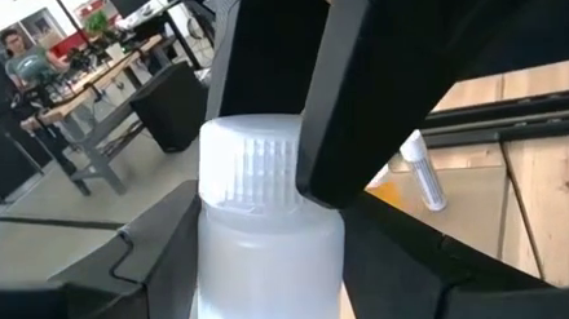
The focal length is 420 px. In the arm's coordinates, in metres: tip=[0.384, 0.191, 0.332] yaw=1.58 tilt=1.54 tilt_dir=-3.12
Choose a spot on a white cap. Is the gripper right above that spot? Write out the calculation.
White cap: pixel (248, 145)
Where the gripper would land: (274, 202)
Error right in the image ≈ 0.005 m (as if seen from straight overhead; perspective puts the point's pixel left of the landing spot)
Error up in the image ≈ -0.017 m (as if seen from straight overhead; perspective puts the point's pixel above the landing spot)
Image right, in the arm's axes = (cos(yaw), sin(yaw)) = (cos(1.58), sin(1.58)) = (-0.009, 1.000)
Image up, in the arm's axes = (-sin(yaw), cos(yaw)) = (-1.000, -0.009)
Move = error right * image right + error up * image up = 0.005 * (-0.009, 1.000) + (-0.017) * (-1.000, -0.009) = (0.017, 0.005) m
Target = tip + move = (0.384, 0.191) + (0.017, 0.005) = (0.401, 0.196) m
Distance to move = sqrt(0.017^2 + 0.005^2) = 0.018 m
Lined up (within 0.02 m)? 0.018 < 0.02, so yes
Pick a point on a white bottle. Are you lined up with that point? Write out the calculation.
White bottle: pixel (272, 236)
Where the gripper would land: (274, 202)
Error right in the image ≈ 0.001 m
Error up in the image ≈ -0.024 m
Image right, in the arm's axes = (cos(yaw), sin(yaw)) = (cos(1.58), sin(1.58)) = (-0.009, 1.000)
Image up, in the arm's axes = (-sin(yaw), cos(yaw)) = (-1.000, -0.009)
Move = error right * image right + error up * image up = 0.001 * (-0.009, 1.000) + (-0.024) * (-1.000, -0.009) = (0.024, 0.001) m
Target = tip + move = (0.384, 0.191) + (0.024, 0.001) = (0.408, 0.192) m
Distance to move = sqrt(0.024^2 + 0.001^2) = 0.024 m
Lined up (within 0.02 m)? 0.024 >= 0.02, so no
